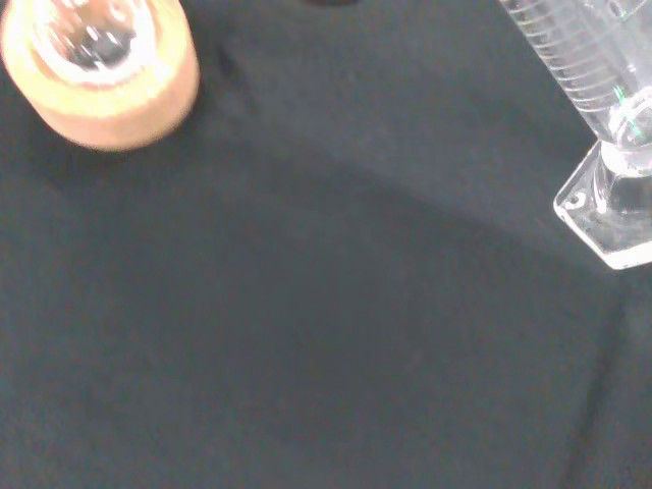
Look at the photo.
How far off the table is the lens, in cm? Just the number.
27.9

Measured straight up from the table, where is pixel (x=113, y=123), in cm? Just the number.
2.2

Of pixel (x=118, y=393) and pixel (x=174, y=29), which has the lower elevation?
pixel (x=118, y=393)

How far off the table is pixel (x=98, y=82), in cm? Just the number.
3.0

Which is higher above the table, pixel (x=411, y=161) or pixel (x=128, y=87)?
pixel (x=128, y=87)

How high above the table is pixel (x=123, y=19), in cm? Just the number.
3.6

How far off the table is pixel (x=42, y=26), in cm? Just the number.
3.9

